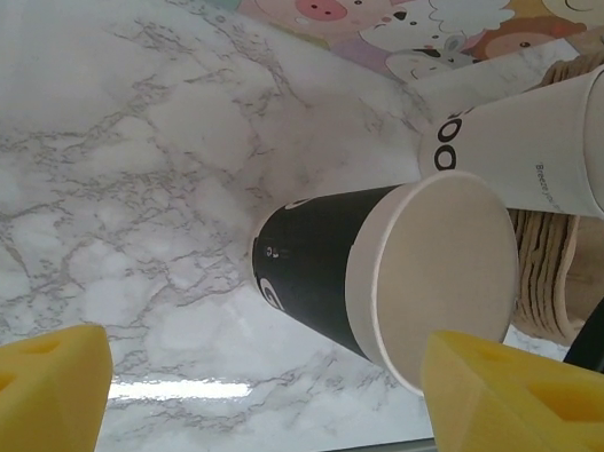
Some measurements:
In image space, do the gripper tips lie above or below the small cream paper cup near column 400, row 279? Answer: Below.
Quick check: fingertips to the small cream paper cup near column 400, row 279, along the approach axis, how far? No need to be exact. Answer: 6 centimeters.
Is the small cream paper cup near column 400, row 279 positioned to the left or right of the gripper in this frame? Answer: Right.
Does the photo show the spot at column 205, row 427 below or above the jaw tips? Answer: Below.
